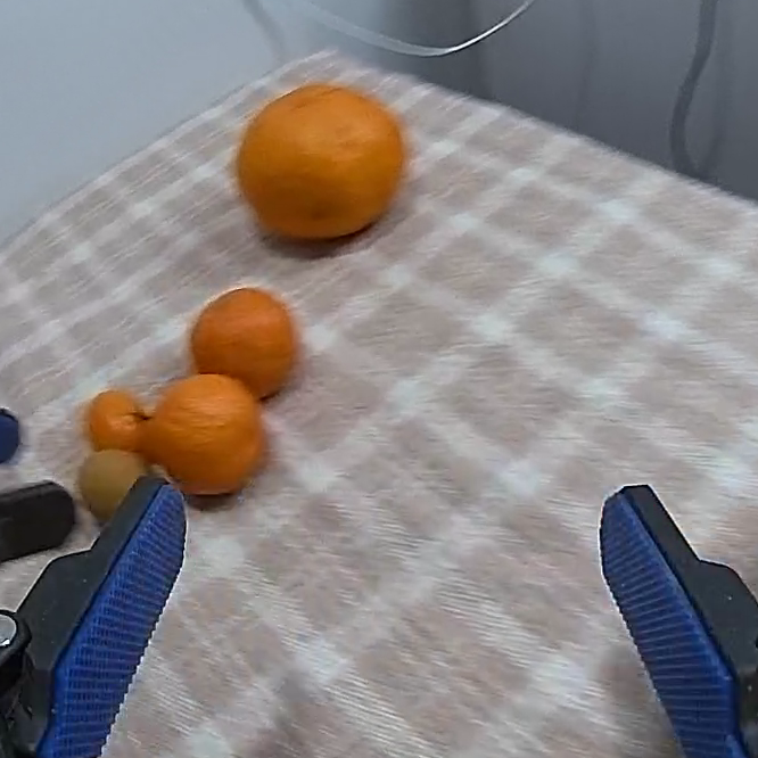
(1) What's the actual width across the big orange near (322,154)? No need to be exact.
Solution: 0.07 meters
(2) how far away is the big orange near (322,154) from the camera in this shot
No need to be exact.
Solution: 0.27 meters
